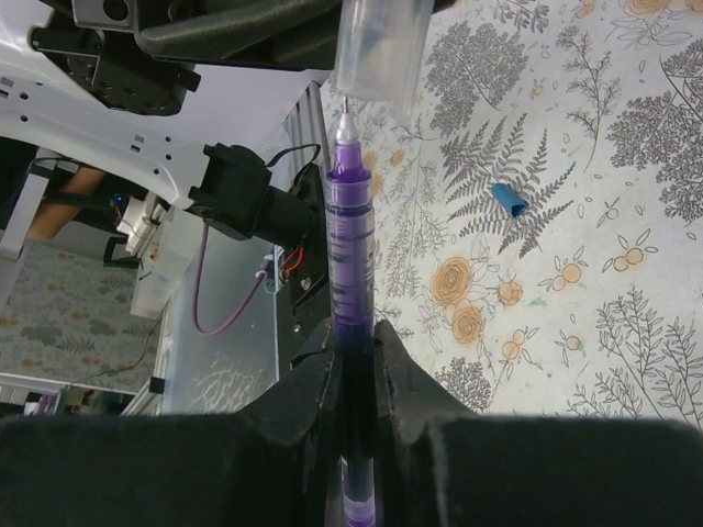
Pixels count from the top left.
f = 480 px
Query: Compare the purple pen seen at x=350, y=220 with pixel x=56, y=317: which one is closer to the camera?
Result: The purple pen seen at x=350, y=220
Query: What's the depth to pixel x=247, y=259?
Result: 72.1 cm
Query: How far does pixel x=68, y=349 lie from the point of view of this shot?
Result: 214.8 cm
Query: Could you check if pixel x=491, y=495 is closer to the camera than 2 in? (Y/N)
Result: Y
